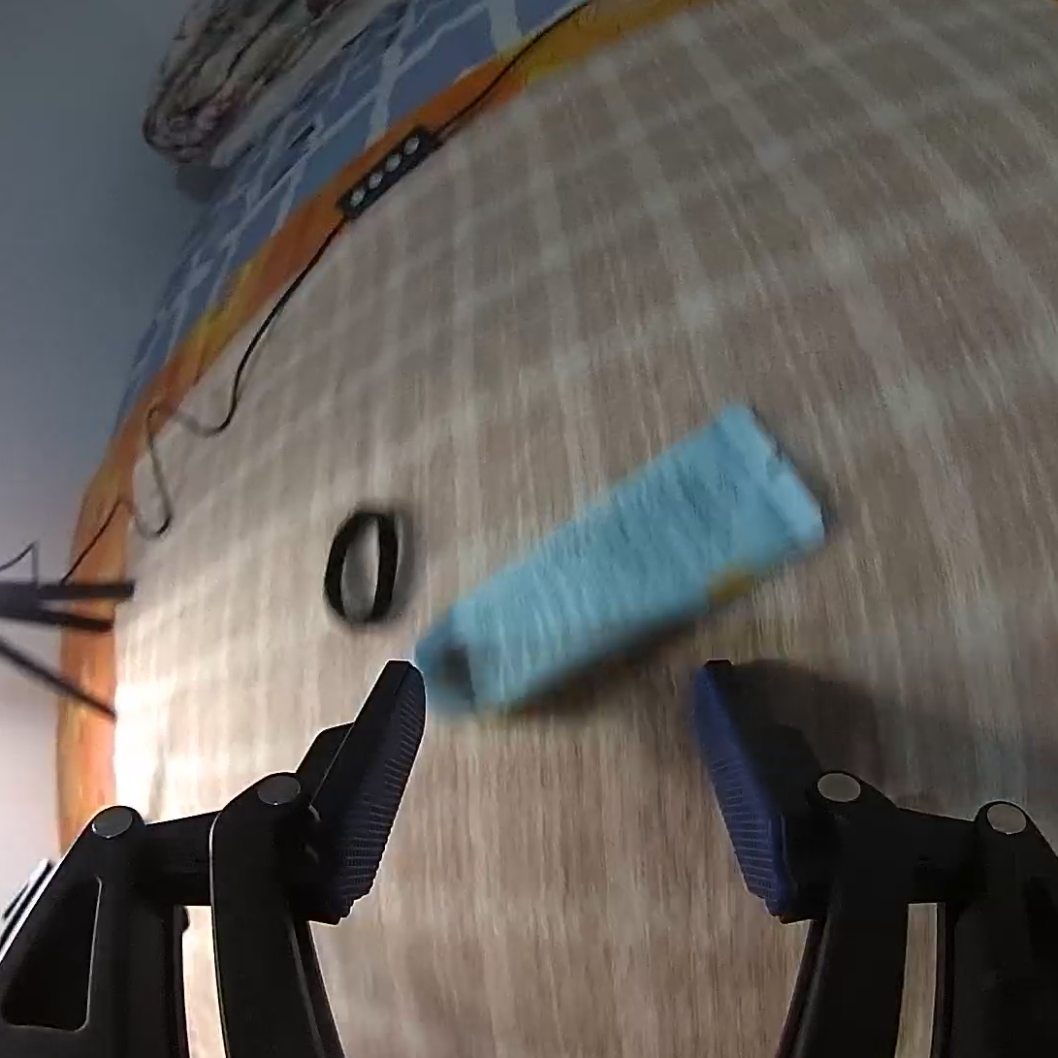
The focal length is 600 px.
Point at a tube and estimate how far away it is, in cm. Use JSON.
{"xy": [628, 573], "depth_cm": 13.3}
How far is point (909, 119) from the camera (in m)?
0.128
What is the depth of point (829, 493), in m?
0.120
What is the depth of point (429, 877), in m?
0.147
